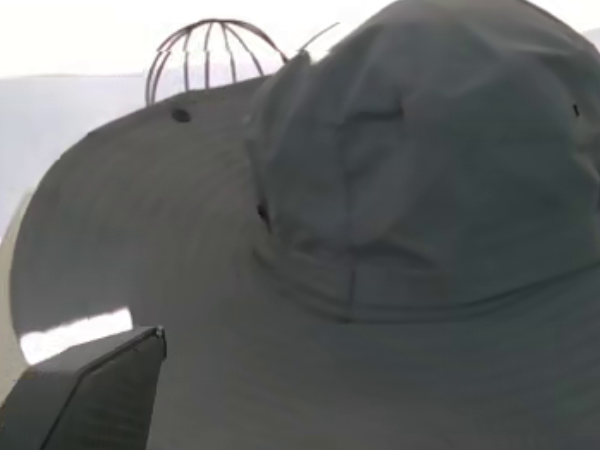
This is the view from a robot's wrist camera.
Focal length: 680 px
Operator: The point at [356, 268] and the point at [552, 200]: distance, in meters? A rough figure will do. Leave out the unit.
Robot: 0.06
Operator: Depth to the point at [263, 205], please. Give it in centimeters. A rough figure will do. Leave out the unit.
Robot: 20
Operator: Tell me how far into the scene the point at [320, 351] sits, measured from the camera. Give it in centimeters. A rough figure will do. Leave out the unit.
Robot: 17
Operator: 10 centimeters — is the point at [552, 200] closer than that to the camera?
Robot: No.
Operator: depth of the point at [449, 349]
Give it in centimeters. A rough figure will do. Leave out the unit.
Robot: 17
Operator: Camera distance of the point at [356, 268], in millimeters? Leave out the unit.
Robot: 183
